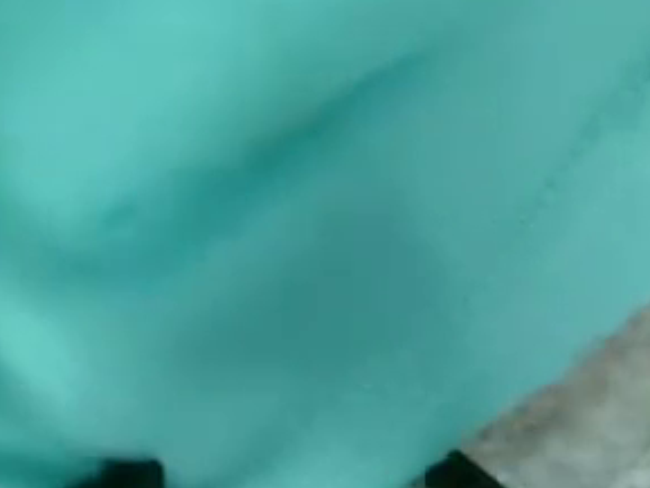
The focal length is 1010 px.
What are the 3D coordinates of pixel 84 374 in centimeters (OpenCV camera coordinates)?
(-2.4, 1.3, 9.9)

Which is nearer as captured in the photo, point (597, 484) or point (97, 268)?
point (97, 268)

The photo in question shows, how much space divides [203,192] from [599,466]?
0.07m

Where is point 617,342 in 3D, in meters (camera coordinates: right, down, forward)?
(0.033, 0.012, 0.121)

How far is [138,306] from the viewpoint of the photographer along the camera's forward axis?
0.318 feet

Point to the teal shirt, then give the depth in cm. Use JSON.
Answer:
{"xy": [167, 111], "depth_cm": 8.7}

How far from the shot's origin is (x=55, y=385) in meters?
0.10

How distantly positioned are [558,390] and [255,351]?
3.9cm

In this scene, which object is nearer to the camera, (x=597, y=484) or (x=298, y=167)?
(x=298, y=167)

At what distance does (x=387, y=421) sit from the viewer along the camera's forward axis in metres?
0.12

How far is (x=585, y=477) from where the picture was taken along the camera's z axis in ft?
0.45

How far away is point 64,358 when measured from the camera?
9.7 cm

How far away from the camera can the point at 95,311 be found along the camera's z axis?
0.314 feet

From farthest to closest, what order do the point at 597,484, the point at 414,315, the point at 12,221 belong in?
the point at 597,484 → the point at 414,315 → the point at 12,221

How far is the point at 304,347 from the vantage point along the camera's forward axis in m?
0.11

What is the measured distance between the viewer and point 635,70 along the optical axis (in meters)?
0.10

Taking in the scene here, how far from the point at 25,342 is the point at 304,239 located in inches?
1.14
